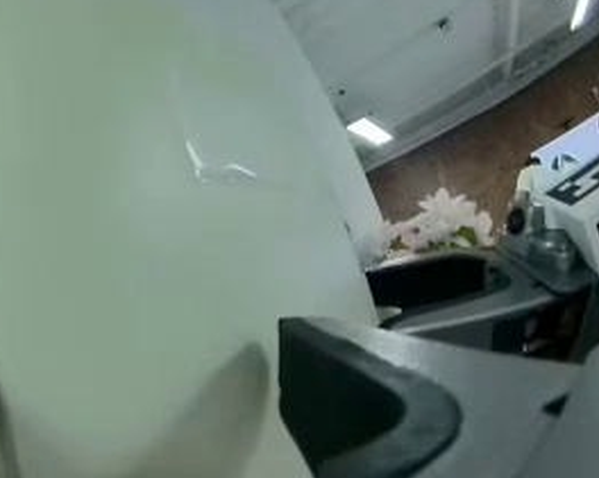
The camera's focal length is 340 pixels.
[request] Estimate the camera's range to point (x=443, y=116). [centimetres] A rough figure will do. Just the number.
[reply] 489
[request] Tell me by how much point (x=405, y=195) is farther from the camera than point (x=361, y=114). [centimetres] A rough figure will do. Just the number.
[reply] 109
[request] Length of the straight line joining point (x=443, y=116) and point (x=361, y=114) (centimetres)? A rough figure will do. Just the number.
[reply] 138
[request] Could you work out the distance between point (x=405, y=195) and point (x=416, y=146) (centimetres)? A rough figure will do. Just the number.
[reply] 74
[request] Looking at this photo, would you say point (x=436, y=44) is nearer to the camera than point (x=416, y=146)? Yes or no?
[reply] yes
